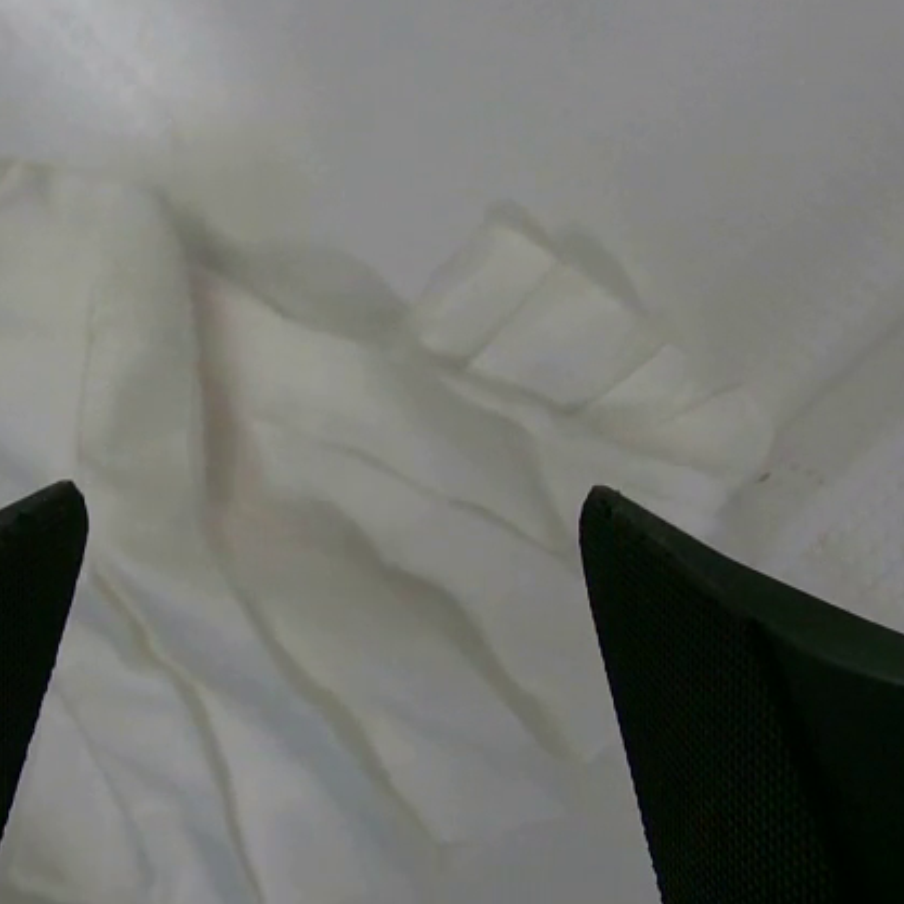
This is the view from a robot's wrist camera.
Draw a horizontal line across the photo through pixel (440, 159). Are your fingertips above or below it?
below

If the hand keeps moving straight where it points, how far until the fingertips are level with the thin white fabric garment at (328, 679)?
1.7 inches

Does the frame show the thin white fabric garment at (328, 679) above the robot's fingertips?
no

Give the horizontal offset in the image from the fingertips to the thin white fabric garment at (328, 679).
left by 0.3 inches

